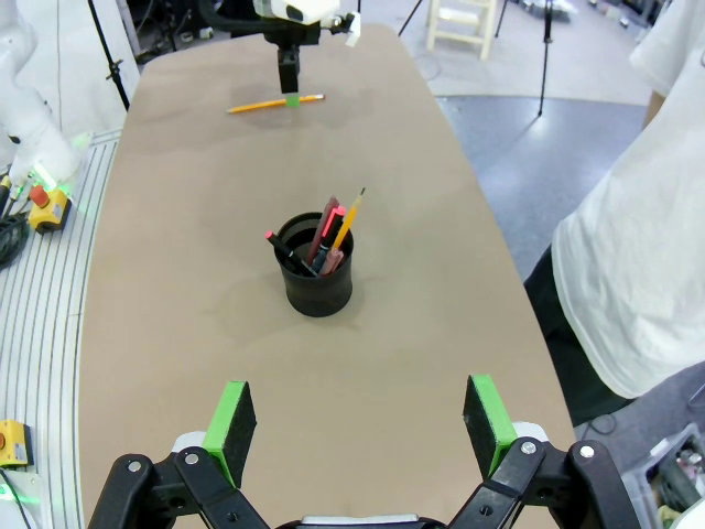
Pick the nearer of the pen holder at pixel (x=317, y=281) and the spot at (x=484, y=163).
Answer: The pen holder at pixel (x=317, y=281)
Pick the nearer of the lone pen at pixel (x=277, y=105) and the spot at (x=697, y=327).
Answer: The spot at (x=697, y=327)
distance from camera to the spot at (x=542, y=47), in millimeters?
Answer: About 2673mm
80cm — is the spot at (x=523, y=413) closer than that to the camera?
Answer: Yes
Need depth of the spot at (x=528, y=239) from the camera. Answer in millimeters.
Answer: About 1707mm
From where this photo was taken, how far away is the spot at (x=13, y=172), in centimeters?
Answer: About 66.8cm
